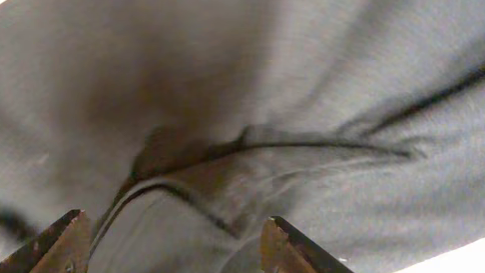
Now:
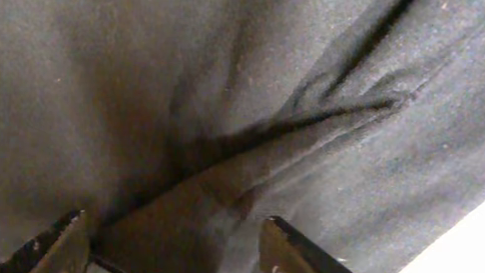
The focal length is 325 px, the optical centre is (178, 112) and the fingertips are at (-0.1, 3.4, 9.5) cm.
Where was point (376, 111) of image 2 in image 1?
[398, 156]
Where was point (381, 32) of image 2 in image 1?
[424, 105]
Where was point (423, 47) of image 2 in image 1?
[447, 126]
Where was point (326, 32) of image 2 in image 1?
[382, 92]
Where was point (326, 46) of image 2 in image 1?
[380, 100]
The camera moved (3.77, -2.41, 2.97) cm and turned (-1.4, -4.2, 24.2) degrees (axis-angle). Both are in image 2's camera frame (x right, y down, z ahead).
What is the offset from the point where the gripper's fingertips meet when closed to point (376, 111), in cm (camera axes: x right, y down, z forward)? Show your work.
In image 1: (398, 156)
Lens distortion: small
Corrected for the turn = (398, 156) rotated by (1.4, 4.2, -24.2) degrees = (431, 46)
Shift in y = 46 - 111 = -65 px
Pixels from centre = 46 - 112 = -66 px
Depth = (focal length * move down - pixels from centre * move ahead) / shift = (325 * (-2.41) - (-66) * 2.97) / (-65) = (-783.25 - (-196.02)) / (-65) = -587.23 / (-65) = 9.0 cm
Right of the camera = (x - centre x) * depth / focal length = (376 - 178) * 9.0 / 325 = 5.5 cm
Down from the camera = (y - centre y) * depth / focal length = (111 - 112) * 9.0 / 325 = 0.0 cm
From the fingertips = (right, down, depth) - fingertips = (5.5, 0.0, 9.0) - (-0.1, 3.4, 9.5) = (5.6, -3.4, -0.5) cm
Between the fingers? no
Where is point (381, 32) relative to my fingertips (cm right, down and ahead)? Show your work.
In image 1: (424, 105)
Lens distortion: small
Corrected for the turn = (424, 105) rotated by (1.4, 4.2, -24.2) degrees = (436, -15)
Shift in x = 436 - 381 = 55 px
Pixels from centre = 436 - 178 = 258 px
Depth = (focal length * move right - pixels from centre * move ahead) / shift = (325 * 3.77 - 258 * 2.97) / 55 = (1225.25 - 766.26) / 55 = 458.99 / 55 = 8.3 cm
Right of the camera = (x - centre x) * depth / focal length = (381 - 178) * 8.3 / 325 = 5.2 cm
Down from the camera = (y - centre y) * depth / focal length = (32 - 112) * 8.3 / 325 = -2.0 cm
From the fingertips = (right, down, depth) - fingertips = (5.2, -2.0, 8.3) - (-0.1, 3.4, 9.5) = (5.3, -5.4, -1.2) cm
Between the fingers? no
